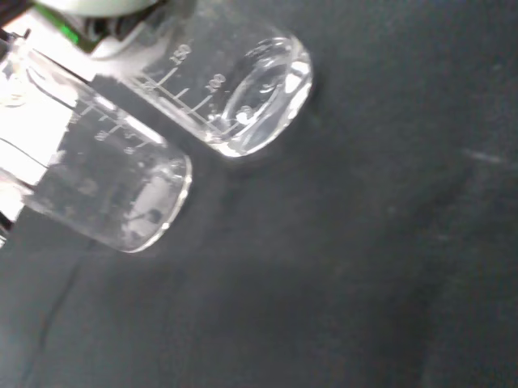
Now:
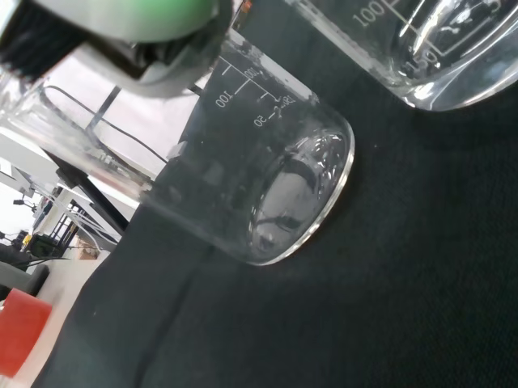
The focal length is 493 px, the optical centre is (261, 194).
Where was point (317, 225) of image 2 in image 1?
[167, 224]
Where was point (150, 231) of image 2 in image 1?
[34, 229]
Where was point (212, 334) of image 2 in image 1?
[96, 302]
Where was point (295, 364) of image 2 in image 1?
[151, 309]
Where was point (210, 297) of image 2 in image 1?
[94, 277]
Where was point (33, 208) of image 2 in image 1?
out of view
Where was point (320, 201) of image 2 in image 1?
[169, 208]
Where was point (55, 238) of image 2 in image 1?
out of view
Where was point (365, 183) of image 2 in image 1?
[197, 196]
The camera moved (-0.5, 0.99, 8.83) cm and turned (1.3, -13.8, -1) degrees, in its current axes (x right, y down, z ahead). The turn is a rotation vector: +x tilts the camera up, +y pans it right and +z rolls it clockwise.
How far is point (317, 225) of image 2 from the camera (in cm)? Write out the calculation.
In image 1: (167, 224)
Lens distortion: small
Without the rotation = (167, 224) rotated by (-1.3, 13.8, 1) degrees = (286, 234)
Disparity in x = 286 - 317 = -31 px
Pixels from centre = 286 - 261 = 25 px
Depth = (focal length · move right - pixels from centre · move ahead) / disparity = (493 · (-0.5) - 25 · 8.83) / (-31) = (-246.5 - 220.75) / (-31) = -467.25 / (-31) = 15.1 cm
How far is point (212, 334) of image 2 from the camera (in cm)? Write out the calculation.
In image 1: (96, 302)
Lens distortion: small
Without the rotation = (96, 302) rotated by (-1.3, 13.8, 1) degrees = (218, 306)
Disparity in y = 306 - 334 = -28 px
Pixels from centre = 306 - 194 = 112 px
Depth = (focal length · move down - pixels from centre · move ahead) / disparity = (493 · 0.99 - 112 · 8.83) / (-28) = (488.07 - 988.96) / (-28) = -500.89 / (-28) = 17.9 cm
